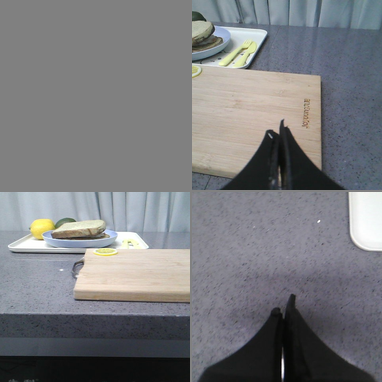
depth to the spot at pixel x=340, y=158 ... 27.4cm
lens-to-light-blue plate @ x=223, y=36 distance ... 57.6cm
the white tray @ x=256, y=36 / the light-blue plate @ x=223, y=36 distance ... 10.0cm
